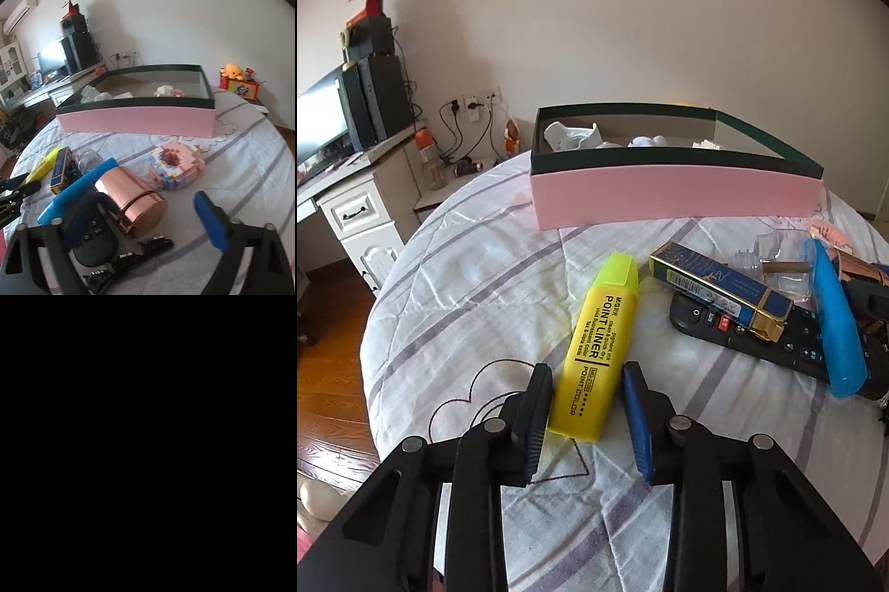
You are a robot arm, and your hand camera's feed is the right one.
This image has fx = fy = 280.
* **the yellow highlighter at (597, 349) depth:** 0.115 metres
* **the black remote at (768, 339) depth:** 0.115 metres
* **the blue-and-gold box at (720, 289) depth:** 0.124 metres
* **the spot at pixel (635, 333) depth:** 0.136 metres
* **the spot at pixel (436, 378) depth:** 0.117 metres
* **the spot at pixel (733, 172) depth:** 0.187 metres
